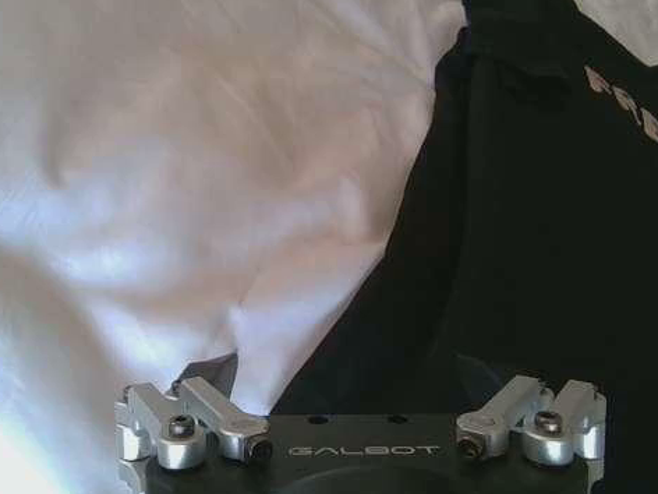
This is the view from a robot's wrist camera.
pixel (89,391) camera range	0.19 metres
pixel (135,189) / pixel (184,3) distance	0.13 metres
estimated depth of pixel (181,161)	0.24 metres
